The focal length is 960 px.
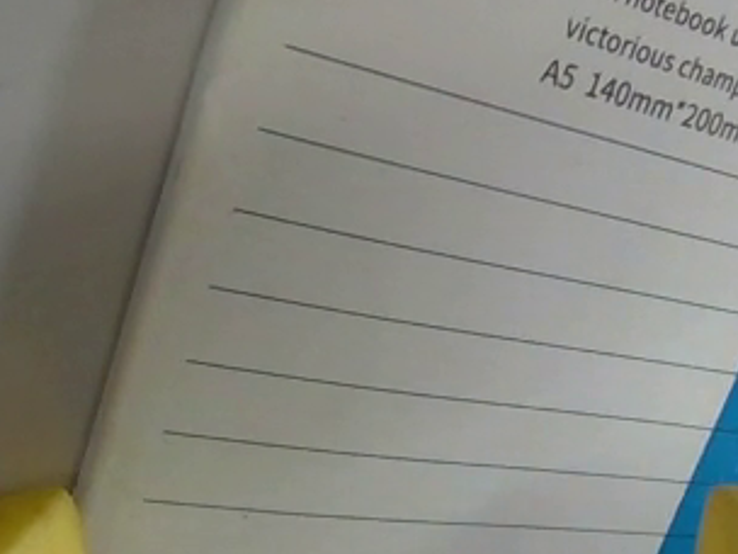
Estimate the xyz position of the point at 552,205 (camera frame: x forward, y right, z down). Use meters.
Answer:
(0.105, 0.020, -0.008)

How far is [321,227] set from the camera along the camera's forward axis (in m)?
0.097

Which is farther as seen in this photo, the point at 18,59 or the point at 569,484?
the point at 569,484

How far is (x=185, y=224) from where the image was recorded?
0.092 m

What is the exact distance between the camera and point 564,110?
3.96 inches

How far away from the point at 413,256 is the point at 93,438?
0.038m

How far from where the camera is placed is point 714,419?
12.7 cm

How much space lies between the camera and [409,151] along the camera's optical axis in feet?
0.317

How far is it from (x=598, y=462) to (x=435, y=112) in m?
0.053

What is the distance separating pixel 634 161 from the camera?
106mm

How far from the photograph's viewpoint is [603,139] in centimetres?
10.4

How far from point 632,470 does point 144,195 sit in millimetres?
73

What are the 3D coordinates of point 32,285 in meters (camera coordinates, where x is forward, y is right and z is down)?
(0.089, -0.031, 0.001)

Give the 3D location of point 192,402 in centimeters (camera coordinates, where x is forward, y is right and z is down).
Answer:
(10.1, -1.8, 1.3)

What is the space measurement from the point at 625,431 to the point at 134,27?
0.078 meters

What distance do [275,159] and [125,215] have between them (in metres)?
0.015

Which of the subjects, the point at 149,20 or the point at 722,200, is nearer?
the point at 149,20

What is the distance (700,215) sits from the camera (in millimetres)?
113

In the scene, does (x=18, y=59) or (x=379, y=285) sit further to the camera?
(x=379, y=285)

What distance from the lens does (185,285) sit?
0.310ft

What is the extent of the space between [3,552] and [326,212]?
42mm
